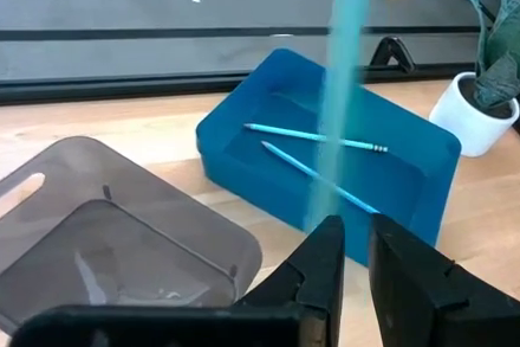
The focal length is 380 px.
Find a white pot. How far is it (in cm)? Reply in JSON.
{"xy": [479, 128], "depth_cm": 50.3}
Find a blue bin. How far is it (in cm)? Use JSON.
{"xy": [400, 179], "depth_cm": 48.7}
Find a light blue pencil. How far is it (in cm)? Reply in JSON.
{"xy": [272, 148], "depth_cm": 45.2}
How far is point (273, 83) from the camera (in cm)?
50.5
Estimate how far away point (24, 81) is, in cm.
41.7
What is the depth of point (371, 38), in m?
2.34
